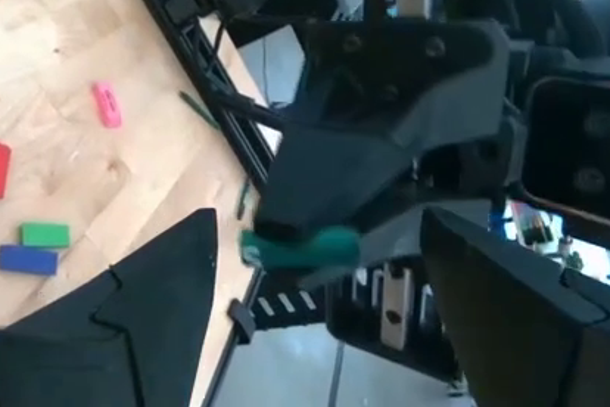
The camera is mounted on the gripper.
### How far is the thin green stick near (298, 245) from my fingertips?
1.2 centimetres in a straight line.

